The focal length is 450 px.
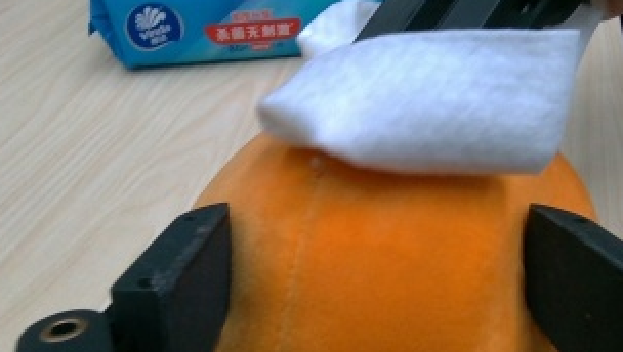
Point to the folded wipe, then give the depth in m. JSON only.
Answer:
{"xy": [427, 101], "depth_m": 0.077}

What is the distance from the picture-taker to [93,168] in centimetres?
25.0

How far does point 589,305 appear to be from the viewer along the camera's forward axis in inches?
2.70

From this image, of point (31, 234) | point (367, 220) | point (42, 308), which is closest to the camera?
point (367, 220)

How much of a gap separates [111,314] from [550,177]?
8.9cm

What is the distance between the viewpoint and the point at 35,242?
217mm

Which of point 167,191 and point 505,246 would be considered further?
point 167,191

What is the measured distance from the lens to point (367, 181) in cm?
9.3

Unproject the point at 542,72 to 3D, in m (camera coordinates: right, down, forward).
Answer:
(0.039, -0.018, 0.075)

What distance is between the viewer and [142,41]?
0.294 metres

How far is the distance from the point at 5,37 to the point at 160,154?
206mm

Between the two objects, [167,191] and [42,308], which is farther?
[167,191]

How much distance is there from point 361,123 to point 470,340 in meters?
0.042

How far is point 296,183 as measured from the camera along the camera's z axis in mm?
85

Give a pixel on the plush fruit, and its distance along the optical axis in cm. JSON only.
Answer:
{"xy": [386, 295], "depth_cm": 7.2}

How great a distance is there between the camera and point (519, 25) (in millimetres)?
91

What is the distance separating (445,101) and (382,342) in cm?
4.2

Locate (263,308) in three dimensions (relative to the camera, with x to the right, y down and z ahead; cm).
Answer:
(-0.9, 2.4, 7.9)

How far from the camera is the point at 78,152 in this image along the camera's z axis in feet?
0.853
